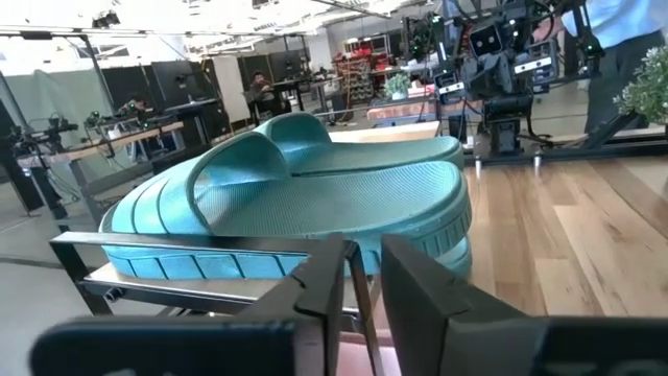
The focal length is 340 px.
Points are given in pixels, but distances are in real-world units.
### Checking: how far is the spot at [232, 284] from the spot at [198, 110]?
4.49 metres

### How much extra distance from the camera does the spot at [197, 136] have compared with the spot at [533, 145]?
3.57 metres

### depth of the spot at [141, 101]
3.91 metres

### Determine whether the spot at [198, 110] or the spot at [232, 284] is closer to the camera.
The spot at [232, 284]

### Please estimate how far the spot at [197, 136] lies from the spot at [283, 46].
1.87 metres

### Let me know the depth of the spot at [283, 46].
4.95 metres

